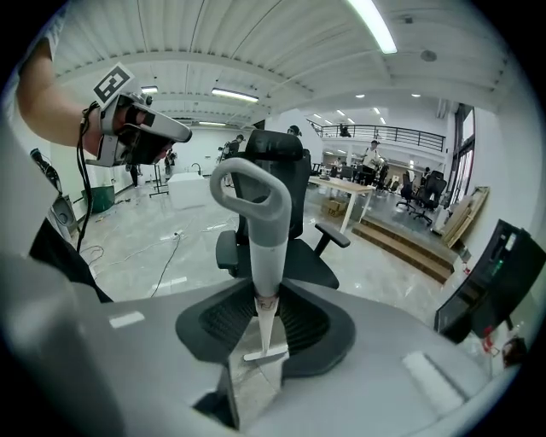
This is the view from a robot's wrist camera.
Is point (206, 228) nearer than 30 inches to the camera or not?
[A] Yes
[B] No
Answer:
[B]
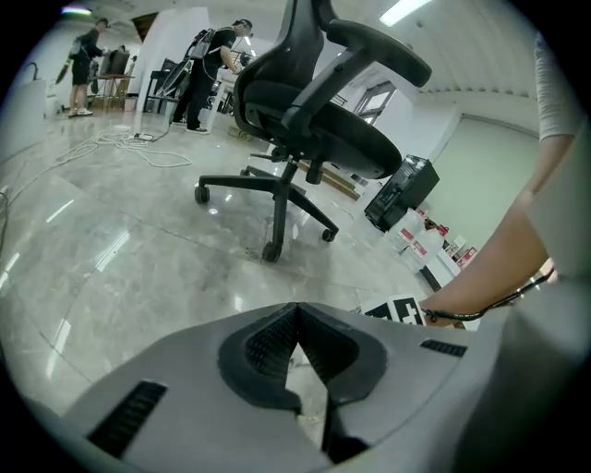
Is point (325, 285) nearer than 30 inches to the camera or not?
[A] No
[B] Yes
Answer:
[B]
